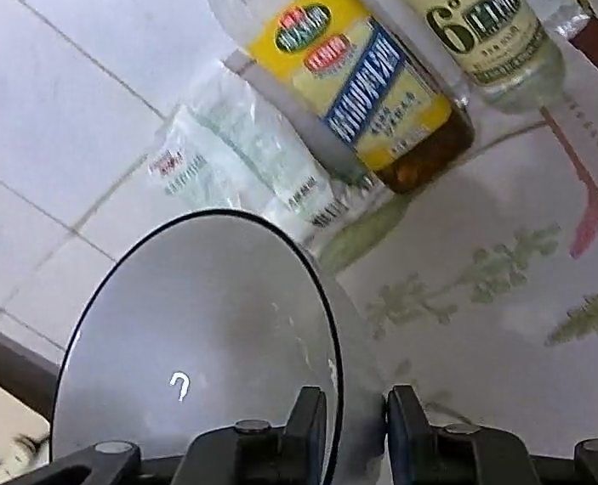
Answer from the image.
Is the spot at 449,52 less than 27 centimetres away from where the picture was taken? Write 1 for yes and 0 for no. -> 0
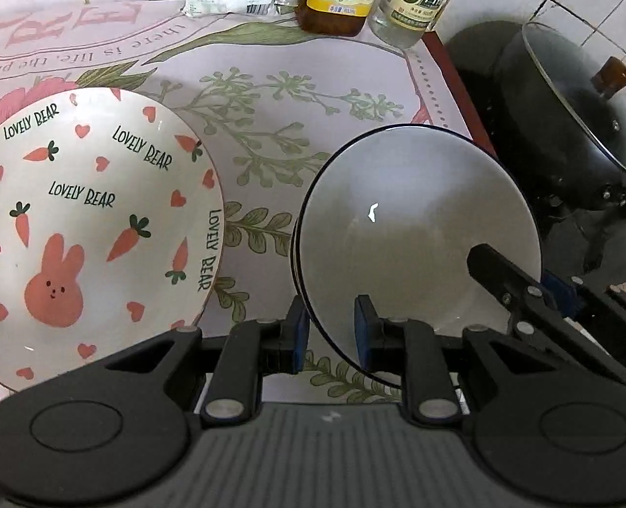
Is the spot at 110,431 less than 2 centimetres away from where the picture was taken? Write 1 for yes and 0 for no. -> 0
